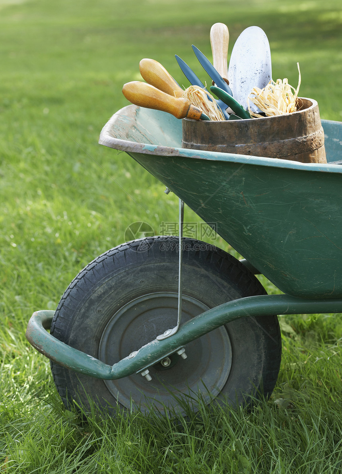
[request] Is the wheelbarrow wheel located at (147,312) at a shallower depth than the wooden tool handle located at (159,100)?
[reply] no
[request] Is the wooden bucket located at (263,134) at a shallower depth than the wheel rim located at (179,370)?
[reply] yes
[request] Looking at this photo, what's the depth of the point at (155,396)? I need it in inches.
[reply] approximately 45.2 inches
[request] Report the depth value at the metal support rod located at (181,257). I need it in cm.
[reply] approximately 106.5 centimetres
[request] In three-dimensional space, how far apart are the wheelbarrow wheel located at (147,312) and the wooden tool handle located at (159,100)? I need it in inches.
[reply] approximately 15.3 inches
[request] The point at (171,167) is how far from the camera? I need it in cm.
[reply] approximately 93.3 centimetres
